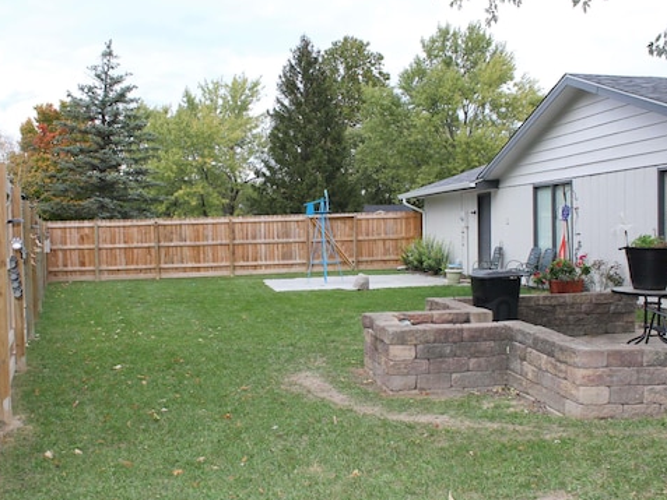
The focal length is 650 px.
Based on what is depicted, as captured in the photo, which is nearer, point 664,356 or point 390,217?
point 664,356

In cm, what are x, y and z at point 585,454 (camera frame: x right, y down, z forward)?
(144, 118, 386)

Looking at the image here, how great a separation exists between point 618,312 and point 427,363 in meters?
3.36

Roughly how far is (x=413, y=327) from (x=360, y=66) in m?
39.0

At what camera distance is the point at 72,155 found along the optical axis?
25105 mm

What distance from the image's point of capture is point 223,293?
13.1m

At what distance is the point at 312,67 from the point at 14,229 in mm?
27052

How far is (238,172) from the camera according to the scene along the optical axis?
34724 millimetres

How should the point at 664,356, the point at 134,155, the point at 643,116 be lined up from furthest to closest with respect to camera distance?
the point at 134,155 > the point at 643,116 > the point at 664,356

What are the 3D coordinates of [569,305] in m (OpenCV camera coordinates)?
(2.61, 0.61, 7.38)

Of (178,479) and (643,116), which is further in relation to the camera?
(643,116)

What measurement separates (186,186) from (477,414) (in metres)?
28.6

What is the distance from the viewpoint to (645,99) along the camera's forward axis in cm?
886

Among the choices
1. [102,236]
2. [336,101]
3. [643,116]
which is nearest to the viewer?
[643,116]

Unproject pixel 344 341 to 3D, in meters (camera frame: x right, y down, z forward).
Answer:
(0.12, 1.05, 7.53)

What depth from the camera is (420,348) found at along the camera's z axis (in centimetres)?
525

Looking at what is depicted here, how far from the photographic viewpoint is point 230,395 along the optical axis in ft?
17.4

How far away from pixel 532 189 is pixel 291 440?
9.98 metres

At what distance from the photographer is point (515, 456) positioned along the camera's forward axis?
153 inches

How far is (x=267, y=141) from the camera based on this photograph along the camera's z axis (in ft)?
113

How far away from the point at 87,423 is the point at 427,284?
10508 millimetres

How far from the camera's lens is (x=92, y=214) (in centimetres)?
2351

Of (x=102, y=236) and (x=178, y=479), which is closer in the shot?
(x=178, y=479)
